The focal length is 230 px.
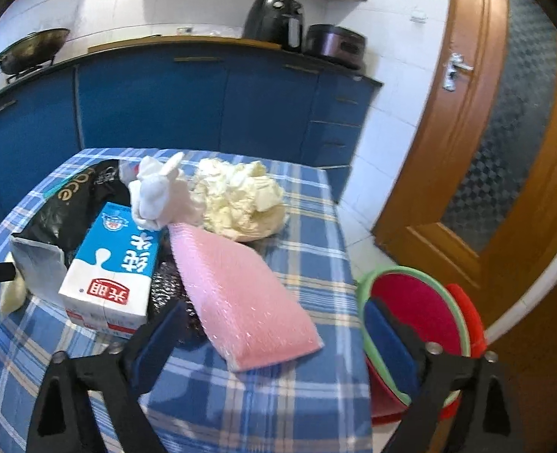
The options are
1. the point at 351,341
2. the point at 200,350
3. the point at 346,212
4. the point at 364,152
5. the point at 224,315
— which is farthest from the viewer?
the point at 346,212

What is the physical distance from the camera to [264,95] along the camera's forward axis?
0.72 m

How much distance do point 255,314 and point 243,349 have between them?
0.03m

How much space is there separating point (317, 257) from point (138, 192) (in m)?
0.19

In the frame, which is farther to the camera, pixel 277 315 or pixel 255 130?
pixel 255 130

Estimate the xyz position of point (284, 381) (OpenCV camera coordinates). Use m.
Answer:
(0.005, 0.115, 0.147)

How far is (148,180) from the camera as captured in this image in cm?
13.4

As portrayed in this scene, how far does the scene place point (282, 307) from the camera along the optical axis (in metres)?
0.15

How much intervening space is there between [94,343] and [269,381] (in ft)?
0.48

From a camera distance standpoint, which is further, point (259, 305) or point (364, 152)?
point (364, 152)

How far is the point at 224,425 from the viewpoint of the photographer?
0.11m

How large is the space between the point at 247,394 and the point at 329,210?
25.6cm

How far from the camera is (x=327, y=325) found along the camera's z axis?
0.625 feet

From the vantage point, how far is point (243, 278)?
5.93 inches

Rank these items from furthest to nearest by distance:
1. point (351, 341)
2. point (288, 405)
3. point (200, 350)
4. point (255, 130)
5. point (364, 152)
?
1. point (364, 152)
2. point (255, 130)
3. point (351, 341)
4. point (200, 350)
5. point (288, 405)

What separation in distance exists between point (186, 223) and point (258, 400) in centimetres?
14.3

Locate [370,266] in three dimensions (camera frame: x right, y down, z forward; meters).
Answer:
(0.440, 0.190, 1.046)

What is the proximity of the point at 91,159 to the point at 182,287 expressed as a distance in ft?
1.36

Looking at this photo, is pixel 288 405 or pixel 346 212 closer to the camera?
pixel 288 405

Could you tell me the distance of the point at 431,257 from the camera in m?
0.91

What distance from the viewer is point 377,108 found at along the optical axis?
39.60 inches

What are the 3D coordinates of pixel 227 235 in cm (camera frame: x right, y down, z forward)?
(-5.0, 0.8, 22.3)

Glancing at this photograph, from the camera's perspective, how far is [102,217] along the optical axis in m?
0.16
